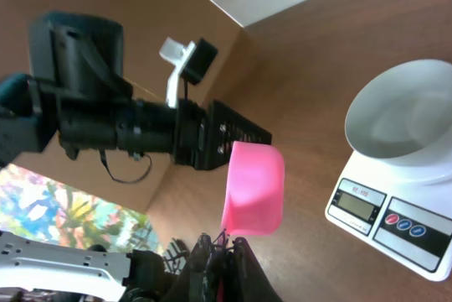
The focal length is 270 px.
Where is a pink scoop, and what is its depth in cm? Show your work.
Location: (255, 180)
Edges: (249, 234), (261, 144)
Span in the image = √((261 − 249)² + (234 − 144)²) = 91 px
Physical span ≈ 3.7 cm
Depth = focal length × physical span ÷ span in the image = 270 × 3.7 ÷ 91 = 11.0 cm
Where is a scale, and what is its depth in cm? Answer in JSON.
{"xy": [409, 208], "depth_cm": 29.5}
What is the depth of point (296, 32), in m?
0.719
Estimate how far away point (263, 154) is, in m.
0.113
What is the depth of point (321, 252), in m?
0.379
